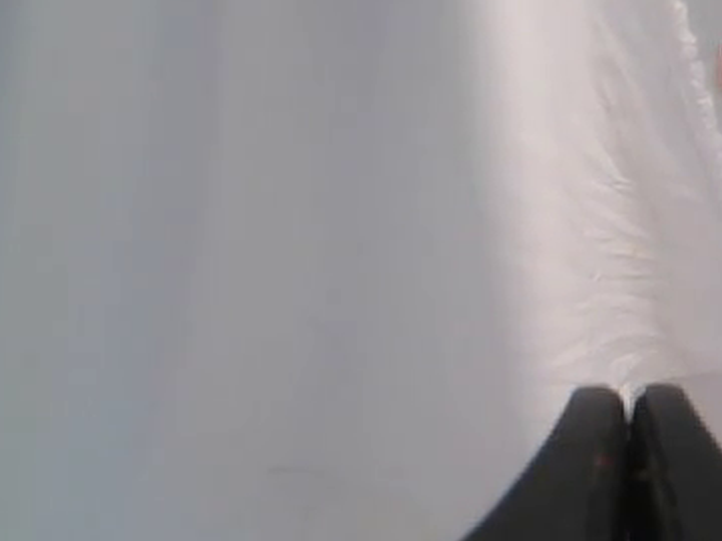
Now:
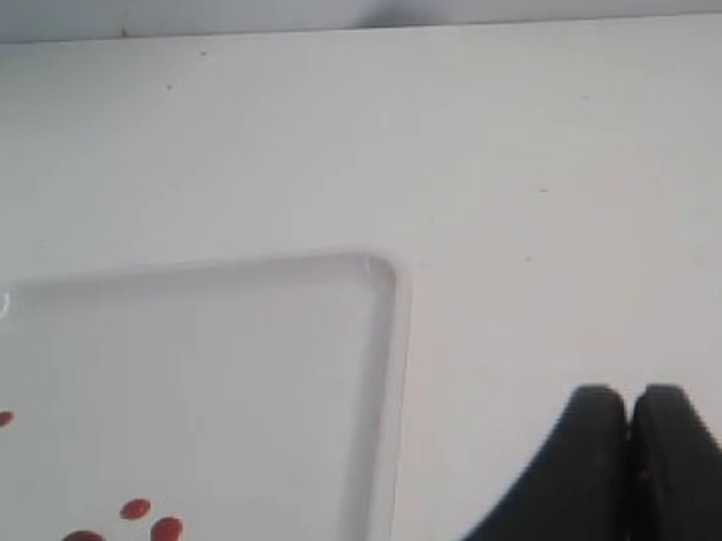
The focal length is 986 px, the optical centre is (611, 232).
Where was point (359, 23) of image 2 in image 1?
out of view
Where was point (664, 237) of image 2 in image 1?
out of view
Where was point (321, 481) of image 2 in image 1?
out of view
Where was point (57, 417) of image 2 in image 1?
out of view
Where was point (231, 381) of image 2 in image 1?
out of view
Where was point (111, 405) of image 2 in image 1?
out of view
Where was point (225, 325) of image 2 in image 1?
out of view
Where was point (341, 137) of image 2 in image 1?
out of view
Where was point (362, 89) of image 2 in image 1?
out of view
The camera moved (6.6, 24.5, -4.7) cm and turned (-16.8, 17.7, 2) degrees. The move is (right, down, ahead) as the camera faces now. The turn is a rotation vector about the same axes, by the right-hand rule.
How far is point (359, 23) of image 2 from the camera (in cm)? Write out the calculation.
Match in image 1: out of view, so can't triangulate
Estimated depth ~ 73.3 cm
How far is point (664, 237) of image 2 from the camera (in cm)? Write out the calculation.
Match in image 1: out of view, so can't triangulate
Estimated depth ~ 48.7 cm
